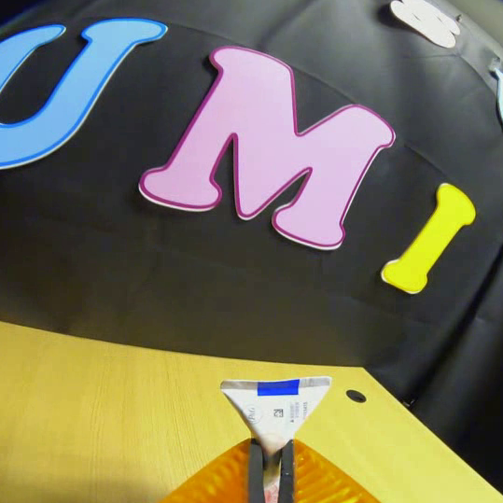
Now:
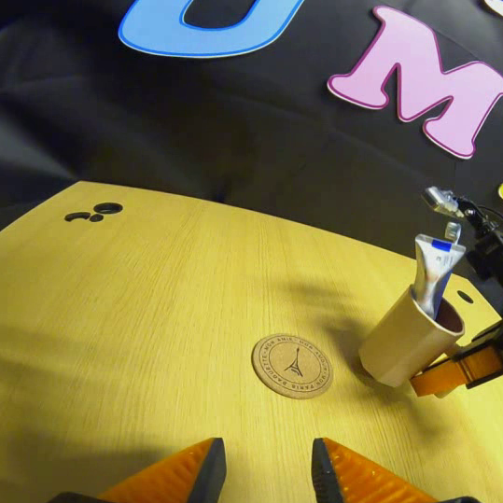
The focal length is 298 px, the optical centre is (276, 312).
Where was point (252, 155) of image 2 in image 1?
[77, 284]
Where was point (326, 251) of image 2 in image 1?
[172, 388]
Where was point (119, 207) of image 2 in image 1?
out of view
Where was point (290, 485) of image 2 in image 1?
out of view
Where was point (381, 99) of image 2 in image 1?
[211, 194]
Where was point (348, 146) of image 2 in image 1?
[180, 261]
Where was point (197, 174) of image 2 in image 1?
[31, 306]
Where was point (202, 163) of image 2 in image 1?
[33, 295]
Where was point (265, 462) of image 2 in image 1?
out of view
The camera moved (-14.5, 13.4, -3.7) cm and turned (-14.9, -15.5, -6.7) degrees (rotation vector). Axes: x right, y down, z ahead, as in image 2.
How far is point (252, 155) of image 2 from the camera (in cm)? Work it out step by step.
Match in image 1: (77, 284)
Lens distortion: too large to triangulate
Depth by eye ≈ 47.6 cm
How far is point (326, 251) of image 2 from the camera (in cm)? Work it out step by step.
Match in image 1: (172, 388)
Lens distortion: too large to triangulate
Depth by eye ≈ 55.6 cm
